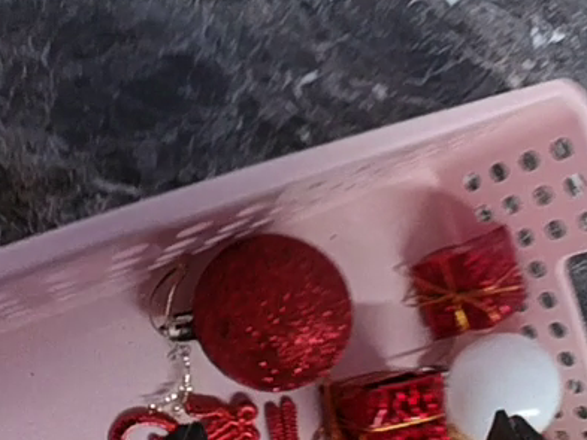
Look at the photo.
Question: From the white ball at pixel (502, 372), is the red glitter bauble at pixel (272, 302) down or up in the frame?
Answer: up

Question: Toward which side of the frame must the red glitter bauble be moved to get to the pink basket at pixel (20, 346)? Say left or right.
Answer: left

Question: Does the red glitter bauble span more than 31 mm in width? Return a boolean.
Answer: true

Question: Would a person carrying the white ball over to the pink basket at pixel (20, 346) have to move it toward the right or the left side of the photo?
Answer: left

